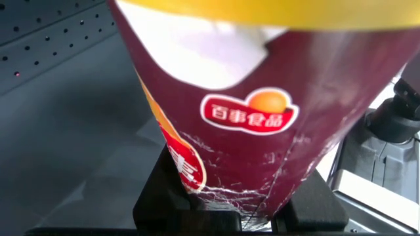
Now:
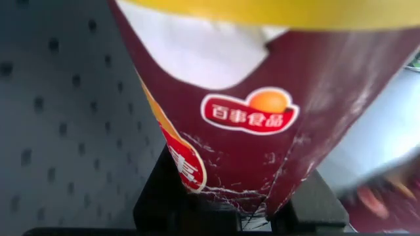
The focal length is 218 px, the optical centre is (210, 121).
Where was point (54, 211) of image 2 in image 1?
out of view
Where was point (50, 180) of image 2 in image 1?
out of view
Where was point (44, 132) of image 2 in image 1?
out of view
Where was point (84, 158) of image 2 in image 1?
out of view
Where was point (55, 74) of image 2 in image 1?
out of view
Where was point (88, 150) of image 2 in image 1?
out of view
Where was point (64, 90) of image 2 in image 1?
out of view
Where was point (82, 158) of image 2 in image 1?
out of view
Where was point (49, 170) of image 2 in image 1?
out of view
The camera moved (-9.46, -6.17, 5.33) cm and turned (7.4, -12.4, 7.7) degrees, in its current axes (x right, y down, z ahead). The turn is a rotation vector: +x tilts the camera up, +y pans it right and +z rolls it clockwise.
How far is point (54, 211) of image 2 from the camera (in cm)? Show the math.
Same point in image 1: out of view, so can't triangulate
Depth by eye: about 16.8 cm
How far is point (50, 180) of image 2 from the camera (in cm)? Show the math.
Same point in image 1: out of view, so can't triangulate
Depth by eye: about 15.4 cm
